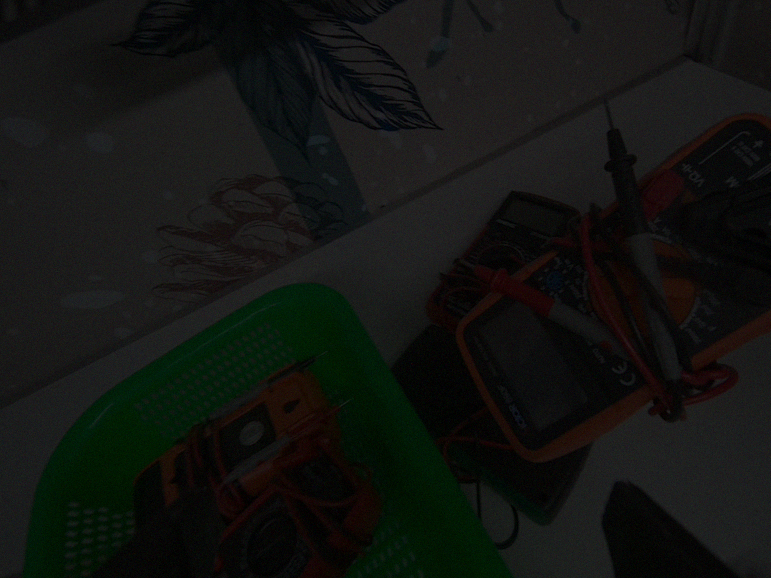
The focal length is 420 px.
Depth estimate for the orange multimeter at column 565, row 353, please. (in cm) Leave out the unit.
20.1
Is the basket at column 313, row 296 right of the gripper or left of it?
left
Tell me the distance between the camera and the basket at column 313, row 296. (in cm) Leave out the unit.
37.0
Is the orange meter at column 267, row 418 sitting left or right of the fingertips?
left
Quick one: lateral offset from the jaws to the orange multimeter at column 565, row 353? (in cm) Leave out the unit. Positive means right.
7.4
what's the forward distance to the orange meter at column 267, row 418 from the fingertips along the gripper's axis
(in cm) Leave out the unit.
21.0
